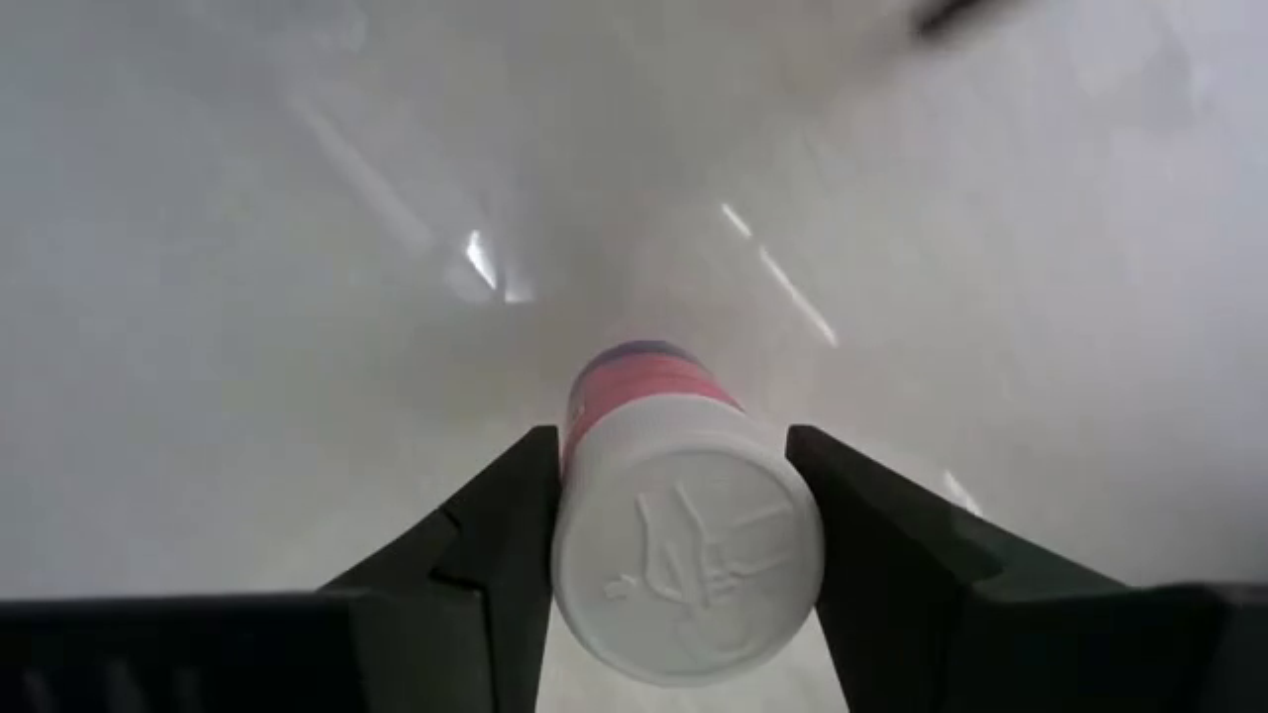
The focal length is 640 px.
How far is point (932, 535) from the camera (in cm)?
6.9
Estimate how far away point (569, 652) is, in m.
0.198
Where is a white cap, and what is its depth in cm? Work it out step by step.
Pixel: (682, 535)
Edge pixels: (555, 540), (819, 540)
Span in pixels = 819 - 555 = 264 px
Real span ~ 3.5 cm
Depth = focal length * real span / span in pixels = 640 * 3.5 / 264 = 8.5 cm
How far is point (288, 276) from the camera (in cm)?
18.1
